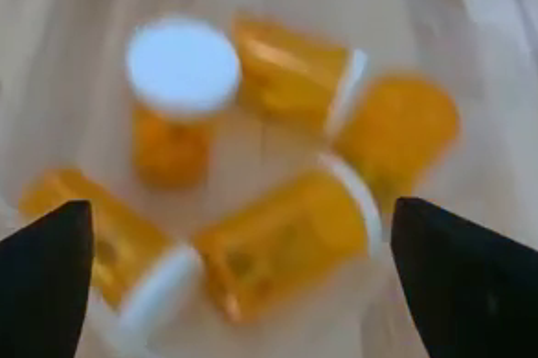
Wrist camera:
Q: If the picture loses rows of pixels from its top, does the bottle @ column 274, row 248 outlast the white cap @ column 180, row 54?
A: yes
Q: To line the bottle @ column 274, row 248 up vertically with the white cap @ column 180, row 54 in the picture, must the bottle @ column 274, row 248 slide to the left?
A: yes
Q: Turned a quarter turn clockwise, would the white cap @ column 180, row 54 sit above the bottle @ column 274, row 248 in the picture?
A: yes
